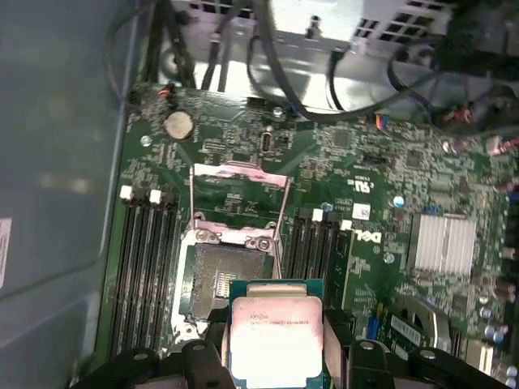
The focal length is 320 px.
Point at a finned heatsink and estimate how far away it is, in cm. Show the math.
Position in the image: (441, 244)
Endpoints: (417, 240), (474, 247)
Apparent span = √((474 - 417)² + (247 - 240)²) = 57 px
True span ≈ 4.4 cm
Depth = focal length · true span / apparent span = 320 · 4.4 / 57 = 24.7 cm
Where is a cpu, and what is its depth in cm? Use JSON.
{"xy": [276, 341], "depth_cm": 14.3}
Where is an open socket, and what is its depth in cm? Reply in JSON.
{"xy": [219, 275], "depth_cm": 23.9}
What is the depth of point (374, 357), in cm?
9.7
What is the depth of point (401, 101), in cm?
25.9
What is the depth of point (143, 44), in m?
0.25
